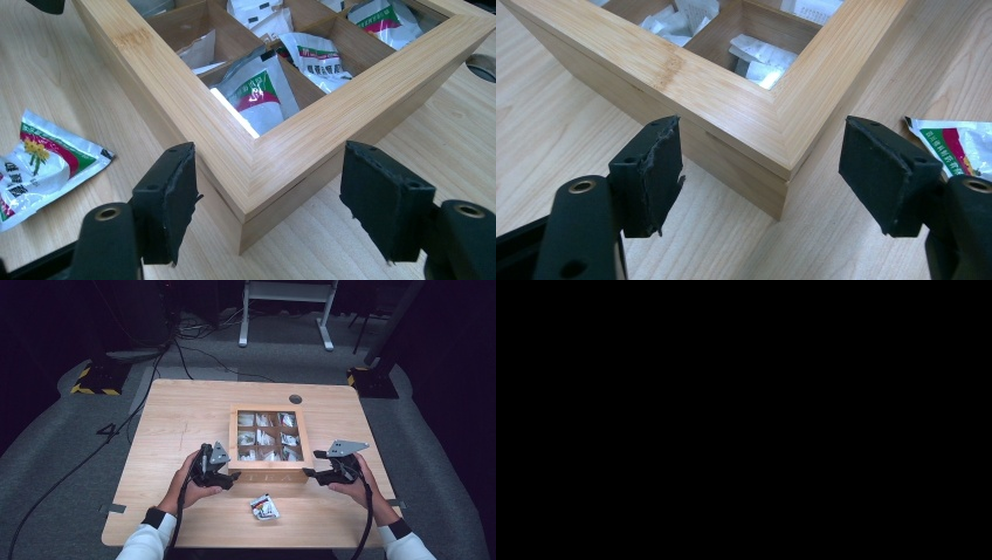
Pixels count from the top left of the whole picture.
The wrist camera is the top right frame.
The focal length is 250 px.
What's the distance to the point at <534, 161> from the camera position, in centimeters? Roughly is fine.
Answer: 20
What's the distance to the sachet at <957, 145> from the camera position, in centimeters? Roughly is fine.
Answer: 15
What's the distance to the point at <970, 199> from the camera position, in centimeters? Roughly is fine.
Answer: 6
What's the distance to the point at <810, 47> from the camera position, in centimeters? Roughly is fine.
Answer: 11
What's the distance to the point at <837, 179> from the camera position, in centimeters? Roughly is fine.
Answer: 17
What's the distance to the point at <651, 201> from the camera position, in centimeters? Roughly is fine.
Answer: 8
